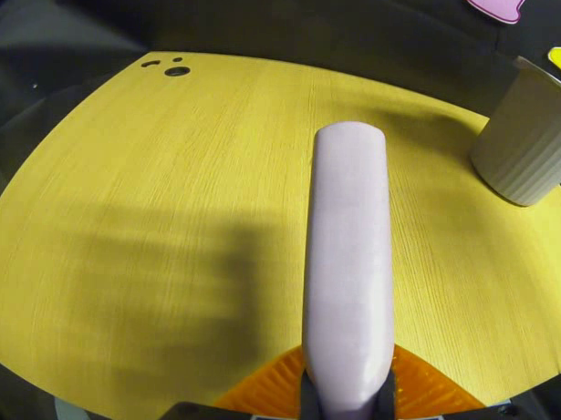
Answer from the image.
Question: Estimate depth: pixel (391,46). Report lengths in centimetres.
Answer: ~49.7 cm

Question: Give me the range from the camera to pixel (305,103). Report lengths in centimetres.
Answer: ~47.4 cm

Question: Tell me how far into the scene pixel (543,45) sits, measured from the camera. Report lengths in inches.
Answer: ~13.5 in

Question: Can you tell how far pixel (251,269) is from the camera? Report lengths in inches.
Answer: ~10.4 in

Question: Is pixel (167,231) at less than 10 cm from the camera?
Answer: No

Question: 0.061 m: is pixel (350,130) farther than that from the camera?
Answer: Yes

